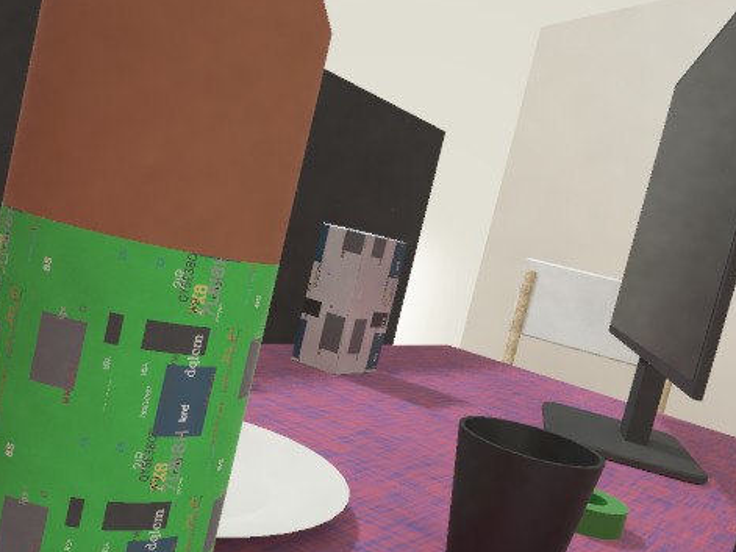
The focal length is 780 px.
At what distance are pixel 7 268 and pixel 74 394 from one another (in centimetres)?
4.2

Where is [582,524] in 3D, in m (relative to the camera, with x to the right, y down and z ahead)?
(0.151, 0.175, 0.541)

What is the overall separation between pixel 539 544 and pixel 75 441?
10.04 inches

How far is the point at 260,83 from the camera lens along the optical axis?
22.8 cm

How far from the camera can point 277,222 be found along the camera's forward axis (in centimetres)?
24.9

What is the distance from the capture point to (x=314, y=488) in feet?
1.55

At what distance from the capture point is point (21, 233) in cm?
22.6

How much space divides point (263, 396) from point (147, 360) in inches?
19.83

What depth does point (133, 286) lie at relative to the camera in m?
0.22

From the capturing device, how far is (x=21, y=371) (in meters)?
0.22

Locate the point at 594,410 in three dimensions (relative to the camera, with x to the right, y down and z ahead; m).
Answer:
(0.318, 0.188, 1.082)

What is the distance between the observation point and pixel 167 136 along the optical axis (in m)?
0.22

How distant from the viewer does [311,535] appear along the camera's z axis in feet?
1.42

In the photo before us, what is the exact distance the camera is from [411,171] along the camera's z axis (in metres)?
1.40

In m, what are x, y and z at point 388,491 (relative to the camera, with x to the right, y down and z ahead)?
(0.014, 0.149, 0.536)
